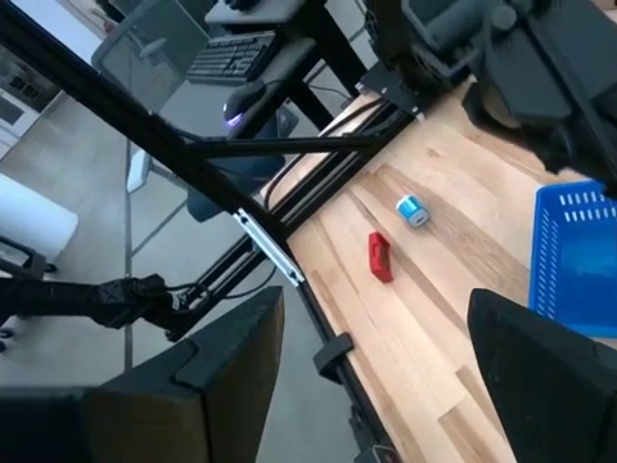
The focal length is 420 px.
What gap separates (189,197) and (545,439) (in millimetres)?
1849

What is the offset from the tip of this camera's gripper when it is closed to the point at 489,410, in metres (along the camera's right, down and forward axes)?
(0.158, 0.156, 0.284)

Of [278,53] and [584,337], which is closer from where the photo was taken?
[584,337]

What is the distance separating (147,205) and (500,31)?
3.712m

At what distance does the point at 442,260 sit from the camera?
0.516 m

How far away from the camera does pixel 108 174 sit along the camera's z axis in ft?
15.856

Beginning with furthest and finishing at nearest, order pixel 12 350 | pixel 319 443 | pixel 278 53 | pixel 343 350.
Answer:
pixel 12 350
pixel 319 443
pixel 278 53
pixel 343 350

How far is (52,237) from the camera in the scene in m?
4.191

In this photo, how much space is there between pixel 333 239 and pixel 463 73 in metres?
0.419

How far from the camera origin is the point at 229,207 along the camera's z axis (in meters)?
0.672

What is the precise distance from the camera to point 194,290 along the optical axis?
794 millimetres

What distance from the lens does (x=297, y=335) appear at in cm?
177.7

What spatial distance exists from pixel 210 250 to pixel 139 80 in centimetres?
110.1

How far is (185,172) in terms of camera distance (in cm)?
61.6

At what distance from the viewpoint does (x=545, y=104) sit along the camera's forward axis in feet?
0.683

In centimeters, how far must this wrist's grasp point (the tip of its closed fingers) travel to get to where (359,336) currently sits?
44.8

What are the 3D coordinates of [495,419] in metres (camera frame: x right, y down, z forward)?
(0.180, 0.181, 0.385)

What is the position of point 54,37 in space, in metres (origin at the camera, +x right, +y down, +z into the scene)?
(-0.282, -0.216, 0.485)

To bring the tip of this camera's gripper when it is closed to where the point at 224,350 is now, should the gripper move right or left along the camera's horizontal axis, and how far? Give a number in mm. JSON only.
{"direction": "left", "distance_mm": 33}

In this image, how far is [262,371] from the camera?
0.086 m

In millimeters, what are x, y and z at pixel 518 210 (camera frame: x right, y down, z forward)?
(254, -26, 485)

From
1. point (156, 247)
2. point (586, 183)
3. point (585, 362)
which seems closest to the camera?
point (585, 362)

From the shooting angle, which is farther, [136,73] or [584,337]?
[136,73]

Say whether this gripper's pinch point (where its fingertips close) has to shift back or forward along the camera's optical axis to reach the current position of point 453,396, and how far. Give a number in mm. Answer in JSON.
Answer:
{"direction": "forward", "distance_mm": 313}

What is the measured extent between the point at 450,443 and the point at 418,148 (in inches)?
16.75

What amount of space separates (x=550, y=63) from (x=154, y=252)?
3.114 metres

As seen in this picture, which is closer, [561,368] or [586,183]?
[561,368]
